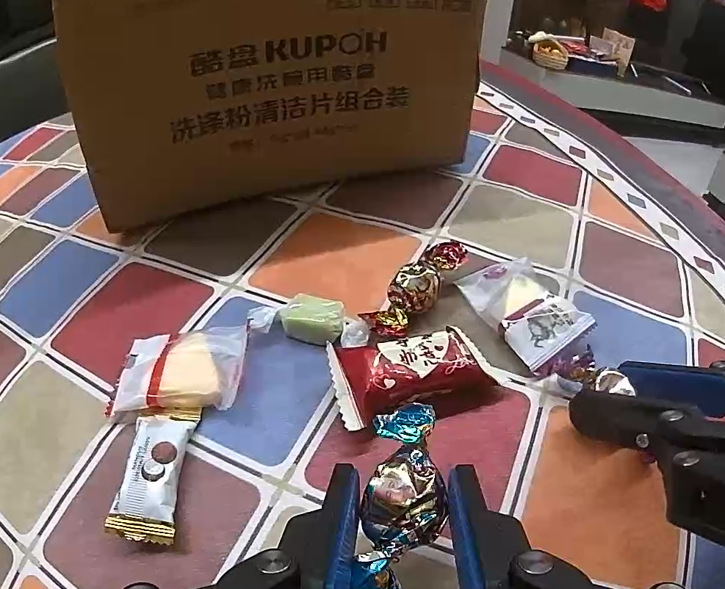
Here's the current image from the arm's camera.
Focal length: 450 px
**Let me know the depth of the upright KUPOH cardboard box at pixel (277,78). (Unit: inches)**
About 8.4 in from the camera.

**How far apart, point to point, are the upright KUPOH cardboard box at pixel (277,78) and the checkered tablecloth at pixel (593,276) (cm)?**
It's about 19.7 cm.

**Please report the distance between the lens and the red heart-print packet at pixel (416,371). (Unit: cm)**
Looks like 15.4 cm.

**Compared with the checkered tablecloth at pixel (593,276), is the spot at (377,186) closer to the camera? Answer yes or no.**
no

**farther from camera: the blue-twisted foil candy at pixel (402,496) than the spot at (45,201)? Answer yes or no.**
no

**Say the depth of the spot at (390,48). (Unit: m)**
Looks like 0.221 m.

